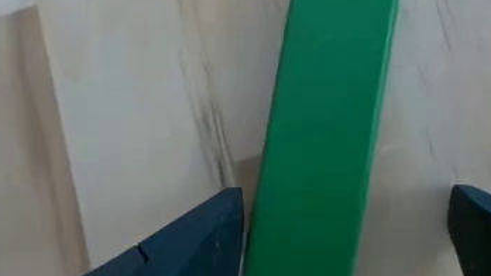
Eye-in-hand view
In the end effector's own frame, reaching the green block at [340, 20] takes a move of 0 centimeters left, 4 centimeters up and 1 centimeter forward.
